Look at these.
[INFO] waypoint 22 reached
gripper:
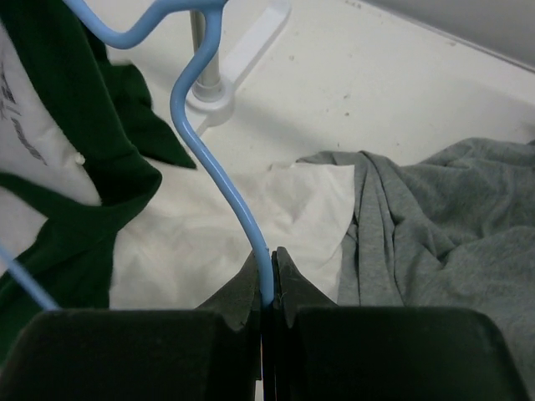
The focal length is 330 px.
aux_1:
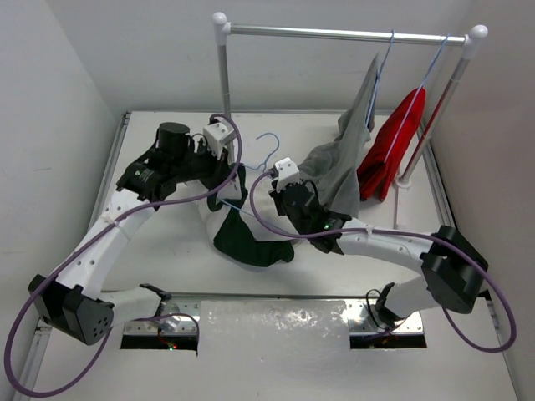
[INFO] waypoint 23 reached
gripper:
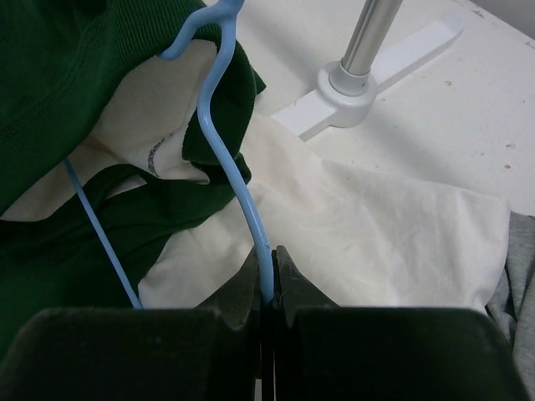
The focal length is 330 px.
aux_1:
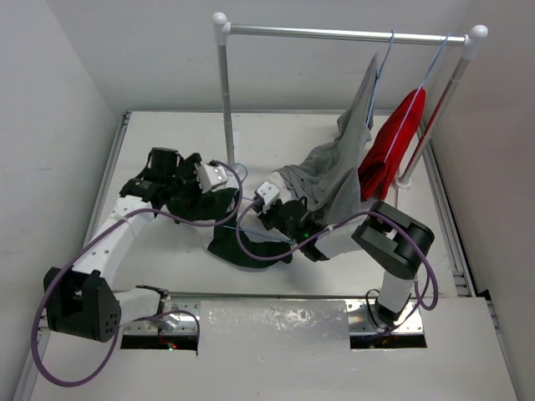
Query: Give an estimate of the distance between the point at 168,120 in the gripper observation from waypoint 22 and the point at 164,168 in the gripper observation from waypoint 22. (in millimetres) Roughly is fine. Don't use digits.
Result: ninety-three millimetres
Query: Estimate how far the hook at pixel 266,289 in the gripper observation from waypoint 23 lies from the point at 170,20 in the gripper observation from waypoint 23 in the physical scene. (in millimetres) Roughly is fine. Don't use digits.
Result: eighty-seven millimetres
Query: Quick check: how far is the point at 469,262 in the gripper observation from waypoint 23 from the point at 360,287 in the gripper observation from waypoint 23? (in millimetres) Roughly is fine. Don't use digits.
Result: sixty-three millimetres
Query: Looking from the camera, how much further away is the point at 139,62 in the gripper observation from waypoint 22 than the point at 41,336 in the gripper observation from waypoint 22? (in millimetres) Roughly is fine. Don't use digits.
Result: three hundred seventy millimetres
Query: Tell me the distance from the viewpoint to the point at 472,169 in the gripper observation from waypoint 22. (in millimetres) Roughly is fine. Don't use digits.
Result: three hundred thirty-eight millimetres
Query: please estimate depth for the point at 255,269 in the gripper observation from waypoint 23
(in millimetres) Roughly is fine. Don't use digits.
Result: one hundred twelve millimetres
